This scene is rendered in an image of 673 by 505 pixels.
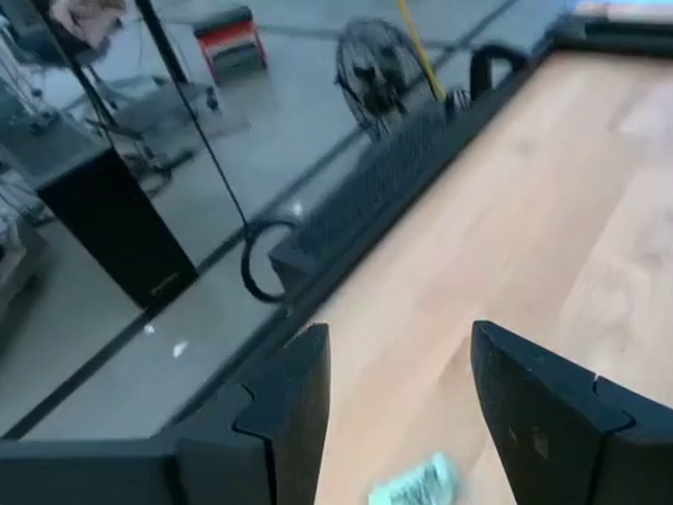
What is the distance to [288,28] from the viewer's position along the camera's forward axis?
345.2 centimetres

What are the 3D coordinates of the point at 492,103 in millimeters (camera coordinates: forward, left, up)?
(511, -179, 171)

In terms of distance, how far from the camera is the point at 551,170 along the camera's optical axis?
0.428m

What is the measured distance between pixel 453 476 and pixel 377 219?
223 mm

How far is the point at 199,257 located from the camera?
1.827m

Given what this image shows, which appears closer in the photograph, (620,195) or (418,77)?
(620,195)

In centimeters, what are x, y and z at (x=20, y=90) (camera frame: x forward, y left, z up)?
(234.3, 159.2, 81.6)

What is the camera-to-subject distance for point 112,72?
124.94 inches

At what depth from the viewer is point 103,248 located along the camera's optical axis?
1473mm

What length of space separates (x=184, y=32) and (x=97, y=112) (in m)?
1.520

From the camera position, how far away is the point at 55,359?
1.616 metres

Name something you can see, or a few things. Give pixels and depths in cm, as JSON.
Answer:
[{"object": "packet", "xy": [411, 483], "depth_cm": 26.3}]

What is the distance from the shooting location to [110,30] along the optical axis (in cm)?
267.4

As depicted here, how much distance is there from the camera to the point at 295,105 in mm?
2556

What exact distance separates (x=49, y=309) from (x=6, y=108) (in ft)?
2.942

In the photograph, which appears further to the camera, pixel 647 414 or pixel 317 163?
pixel 317 163

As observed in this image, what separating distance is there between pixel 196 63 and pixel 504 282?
11.129 ft

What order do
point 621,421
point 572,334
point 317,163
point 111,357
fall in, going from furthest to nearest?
point 317,163
point 111,357
point 572,334
point 621,421
